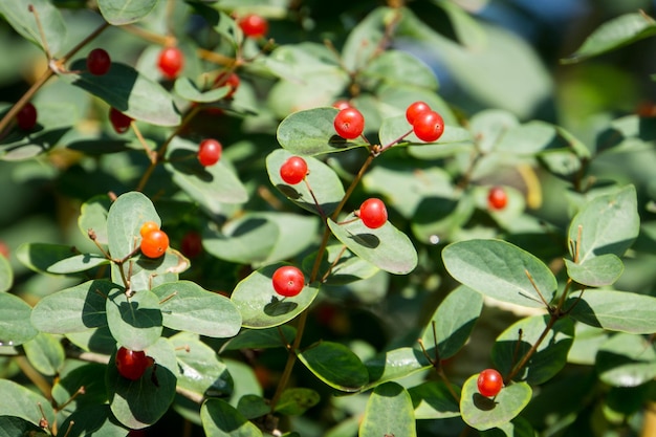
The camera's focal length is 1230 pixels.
**How much is the width of the oval green leaf at <501, 271> (inches)? Digits only.**
0.6

**Quick check: width of the berry pair at <424, 122> (inches)? Digits only.**
0.3

**Give me a length estimate for the oval green leaf at <501, 271>. Give it in inches. Digits only.**
1.2

